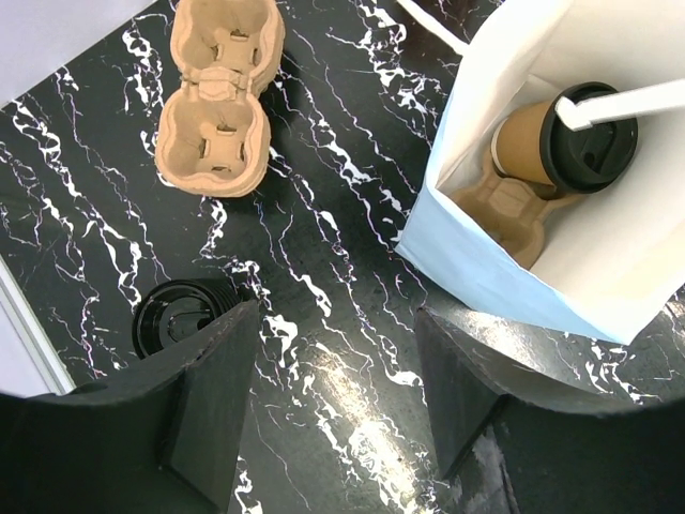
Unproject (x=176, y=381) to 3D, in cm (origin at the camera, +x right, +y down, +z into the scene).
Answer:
(-3.1, 2.3, 7.8)

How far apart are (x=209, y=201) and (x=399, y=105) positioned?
241 mm

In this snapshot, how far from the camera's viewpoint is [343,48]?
0.47 m

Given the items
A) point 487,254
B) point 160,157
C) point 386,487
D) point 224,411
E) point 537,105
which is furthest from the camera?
point 386,487

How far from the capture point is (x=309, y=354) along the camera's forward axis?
0.45m

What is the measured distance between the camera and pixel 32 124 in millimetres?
496

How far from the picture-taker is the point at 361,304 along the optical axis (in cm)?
45.4

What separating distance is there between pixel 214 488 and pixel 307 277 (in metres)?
0.36

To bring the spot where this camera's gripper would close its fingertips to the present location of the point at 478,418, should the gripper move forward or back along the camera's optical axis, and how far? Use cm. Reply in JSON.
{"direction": "back", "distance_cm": 6.7}

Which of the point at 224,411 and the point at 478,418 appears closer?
the point at 478,418

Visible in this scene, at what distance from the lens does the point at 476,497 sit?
8.4 centimetres

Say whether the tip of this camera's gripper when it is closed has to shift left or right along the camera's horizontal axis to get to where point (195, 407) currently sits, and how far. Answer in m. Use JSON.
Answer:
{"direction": "left", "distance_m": 0.029}

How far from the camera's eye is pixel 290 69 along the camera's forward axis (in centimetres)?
47.8

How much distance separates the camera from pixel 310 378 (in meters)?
0.45

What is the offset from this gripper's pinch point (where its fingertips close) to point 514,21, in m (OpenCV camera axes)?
(0.089, -0.141, 0.062)

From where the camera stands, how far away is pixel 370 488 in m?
0.44

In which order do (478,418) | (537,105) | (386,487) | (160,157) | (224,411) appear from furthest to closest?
(386,487), (160,157), (537,105), (224,411), (478,418)

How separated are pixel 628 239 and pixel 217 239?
0.38 m

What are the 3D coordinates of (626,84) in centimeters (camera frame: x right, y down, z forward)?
(23.0, -14.4, 33.5)

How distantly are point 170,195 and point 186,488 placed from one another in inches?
17.58

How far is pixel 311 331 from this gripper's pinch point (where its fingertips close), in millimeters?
313

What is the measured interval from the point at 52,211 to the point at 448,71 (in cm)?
48.6

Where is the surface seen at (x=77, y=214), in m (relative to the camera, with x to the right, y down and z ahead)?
(-0.312, -0.054, 0.484)

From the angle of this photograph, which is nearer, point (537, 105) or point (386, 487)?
point (537, 105)

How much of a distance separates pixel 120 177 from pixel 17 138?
14.1 cm

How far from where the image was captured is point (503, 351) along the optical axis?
44.0cm

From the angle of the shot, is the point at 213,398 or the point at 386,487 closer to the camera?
the point at 213,398
